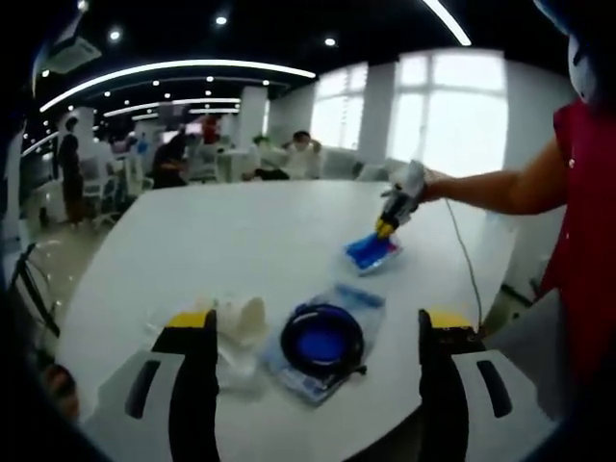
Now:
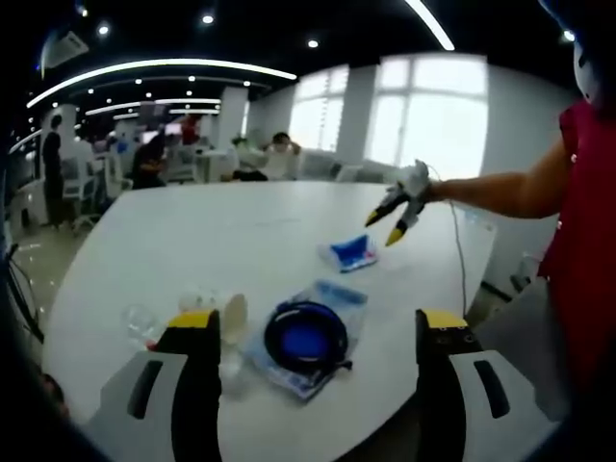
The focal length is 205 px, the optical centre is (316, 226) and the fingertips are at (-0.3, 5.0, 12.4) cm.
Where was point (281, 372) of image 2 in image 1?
[295, 375]
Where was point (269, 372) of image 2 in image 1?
[284, 374]
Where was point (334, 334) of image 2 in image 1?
[351, 338]
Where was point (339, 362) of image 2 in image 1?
[354, 366]
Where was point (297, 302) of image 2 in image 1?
[315, 305]
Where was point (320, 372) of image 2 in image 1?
[333, 375]
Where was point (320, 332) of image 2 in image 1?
[336, 336]
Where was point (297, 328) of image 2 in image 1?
[314, 331]
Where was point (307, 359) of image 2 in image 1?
[322, 363]
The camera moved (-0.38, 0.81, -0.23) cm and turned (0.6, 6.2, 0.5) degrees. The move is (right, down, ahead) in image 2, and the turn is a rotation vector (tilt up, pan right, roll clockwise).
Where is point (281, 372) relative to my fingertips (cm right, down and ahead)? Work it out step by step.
In image 1: (295, 375)
Lens distortion: too large to triangulate
Depth ≈ 19.1 cm
Right of the camera ≈ -4.1 cm
Down from the camera ≈ 17.0 cm
From the fingertips = (right, down, depth) - fingertips = (-4.1, 17.0, 19.1) - (-0.3, 5.0, 12.4) = (-3.8, 12.0, 6.7) cm
Would the fingertips close on that exact spot? no
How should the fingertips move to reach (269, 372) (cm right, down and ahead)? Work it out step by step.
In image 1: (284, 374)
Lens distortion: too large to triangulate
Depth ≈ 18.7 cm
Right of the camera ≈ -5.3 cm
Down from the camera ≈ 16.8 cm
From the fingertips = (right, down, depth) - fingertips = (-5.3, 16.8, 18.7) - (-0.3, 5.0, 12.4) = (-5.0, 11.8, 6.3) cm
Would the fingertips close on that exact spot? no
